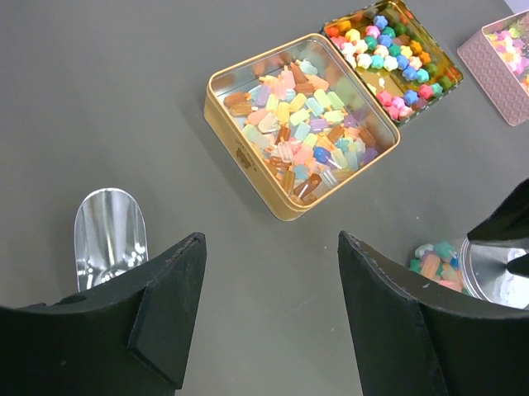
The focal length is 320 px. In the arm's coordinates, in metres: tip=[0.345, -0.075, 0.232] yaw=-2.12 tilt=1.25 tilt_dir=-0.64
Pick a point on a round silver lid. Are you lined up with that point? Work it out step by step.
Round silver lid: at (489, 280)
Going straight down, the gripper lands at: (221, 286)
Gap right in the image: about 0.255 m
Gap up in the image: about 0.003 m
Image right, in the arm's axes = (cos(yaw), sin(yaw)) = (cos(-2.12), sin(-2.12)) = (-0.522, -0.853)
Image up, in the arm's axes = (-sin(yaw), cos(yaw)) = (0.853, -0.522)
Move = gap right * image right + gap up * image up = 0.255 * (-0.522, -0.853) + 0.003 * (0.853, -0.522) = (-0.131, -0.219) m
New position = tip + move = (0.345, -0.075) + (-0.131, -0.219) = (0.214, -0.294) m
Distance to move = sqrt((-0.131)^2 + (-0.219)^2) = 0.255 m
Lined up (within 0.02 m)? 0.255 >= 0.02, so no
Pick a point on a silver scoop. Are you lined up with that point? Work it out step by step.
Silver scoop: at (109, 233)
Going straight down, the gripper lands at: (221, 286)
Gap right in the image: about -0.107 m
Gap up in the image: about 0.037 m
Image right, in the arm's axes = (cos(yaw), sin(yaw)) = (cos(-2.12), sin(-2.12)) = (-0.522, -0.853)
Image up, in the arm's axes = (-sin(yaw), cos(yaw)) = (0.853, -0.522)
Move = gap right * image right + gap up * image up = -0.107 * (-0.522, -0.853) + 0.037 * (0.853, -0.522) = (0.087, 0.072) m
New position = tip + move = (0.345, -0.075) + (0.087, 0.072) = (0.432, -0.003) m
Distance to move = sqrt(0.087^2 + 0.072^2) = 0.113 m
Lined up (within 0.02 m)? 0.113 >= 0.02, so no
